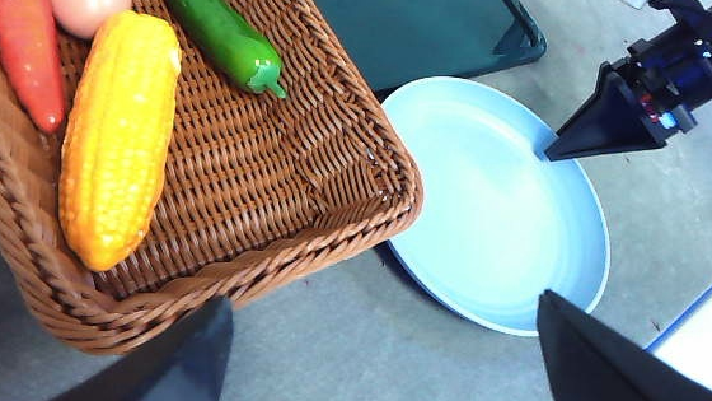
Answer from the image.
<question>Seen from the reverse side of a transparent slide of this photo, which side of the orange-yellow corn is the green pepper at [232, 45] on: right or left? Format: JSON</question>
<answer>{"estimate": "left"}</answer>
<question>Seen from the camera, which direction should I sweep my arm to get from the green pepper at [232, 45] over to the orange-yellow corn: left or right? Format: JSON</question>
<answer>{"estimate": "left"}</answer>
